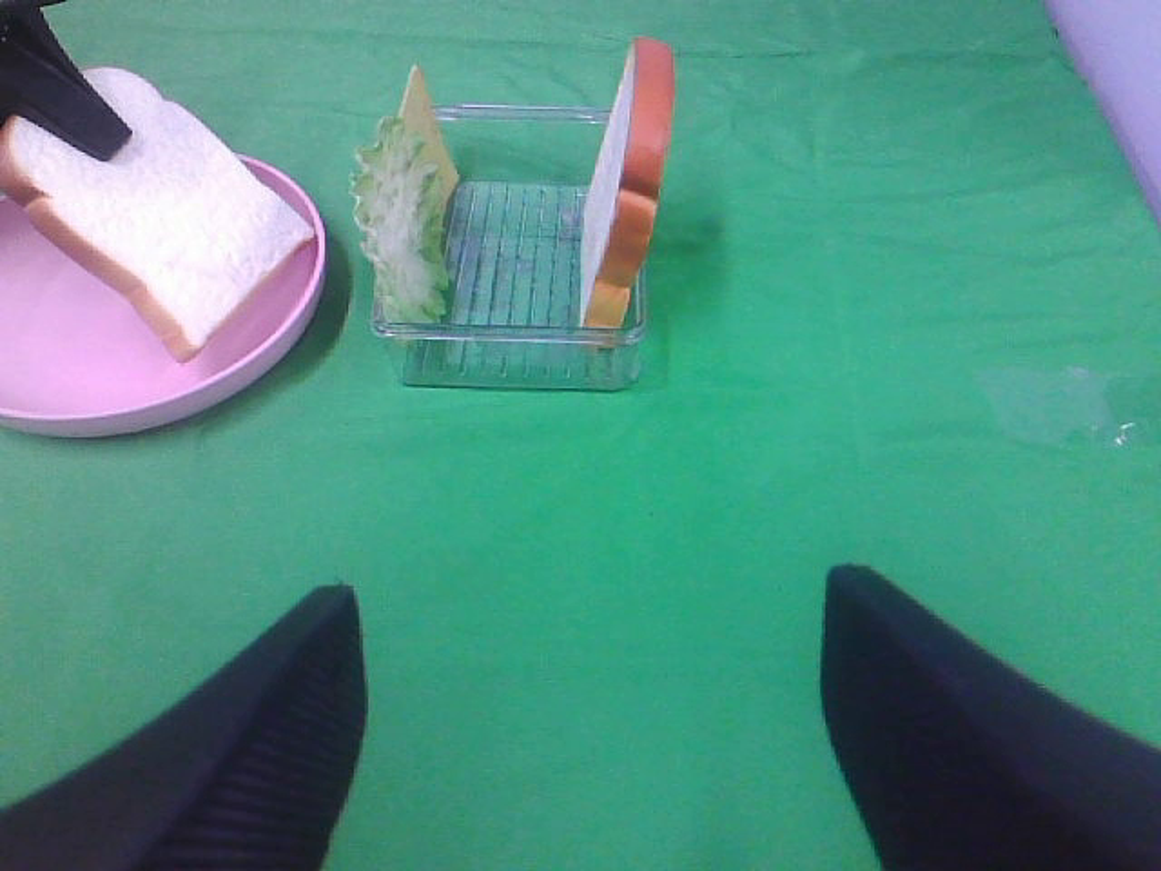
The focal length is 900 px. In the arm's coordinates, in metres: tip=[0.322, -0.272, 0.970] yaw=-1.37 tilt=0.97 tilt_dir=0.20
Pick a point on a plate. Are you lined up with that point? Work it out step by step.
Plate: pixel (86, 371)
Where the gripper would land if it went straight down: below the image
Error right in the image ≈ -0.242 m
Error up in the image ≈ 0.234 m
Image right, in the arm's axes = (cos(yaw), sin(yaw)) = (cos(-1.37), sin(-1.37)) = (0.199, -0.980)
Image up, in the arm's axes = (-sin(yaw), cos(yaw)) = (0.980, 0.199)
Move = error right × image right + error up × image up = -0.242 × (0.199, -0.980) + 0.234 × (0.980, 0.199) = (0.181, 0.284) m
New position = tip + move = (0.322, -0.272) + (0.181, 0.284) = (0.503, 0.012) m
Length of the move = √(0.181² + 0.284²) = 0.337 m
Lined up (within 0.02 m)? 0.337 ≥ 0.02, so no
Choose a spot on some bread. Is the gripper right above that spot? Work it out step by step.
Bread: pixel (171, 222)
Where the gripper would land if it went straight down: below the image
Error right in the image ≈ -0.194 m
Error up in the image ≈ 0.286 m
Image right, in the arm's axes = (cos(yaw), sin(yaw)) = (cos(-1.37), sin(-1.37)) = (0.199, -0.980)
Image up, in the arm's axes = (-sin(yaw), cos(yaw)) = (0.980, 0.199)
Move = error right × image right + error up × image up = -0.194 × (0.199, -0.980) + 0.286 × (0.980, 0.199) = (0.242, 0.247) m
New position = tip + move = (0.322, -0.272) + (0.242, 0.247) = (0.564, -0.025) m
Length of the move = √(0.242² + 0.247²) = 0.346 m
Lined up (within 0.02 m)? 0.346 ≥ 0.02, so no
